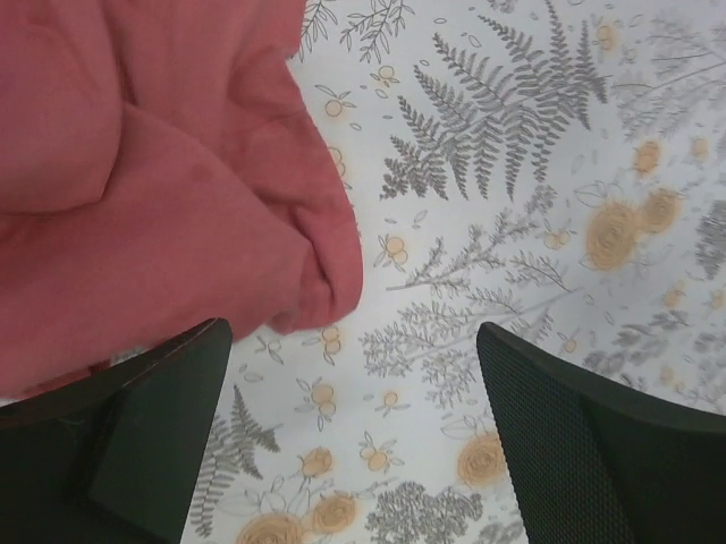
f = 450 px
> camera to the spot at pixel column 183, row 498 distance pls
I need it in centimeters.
approximately 11.1 centimeters
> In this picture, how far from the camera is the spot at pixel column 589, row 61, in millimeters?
approximately 260 millimeters
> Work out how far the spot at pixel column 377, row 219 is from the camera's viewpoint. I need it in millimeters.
approximately 243 millimeters
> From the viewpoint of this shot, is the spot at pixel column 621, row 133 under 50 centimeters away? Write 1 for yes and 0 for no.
1
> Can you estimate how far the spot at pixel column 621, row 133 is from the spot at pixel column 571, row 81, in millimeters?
approximately 50 millimeters
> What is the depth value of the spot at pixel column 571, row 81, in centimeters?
approximately 26.0 centimeters
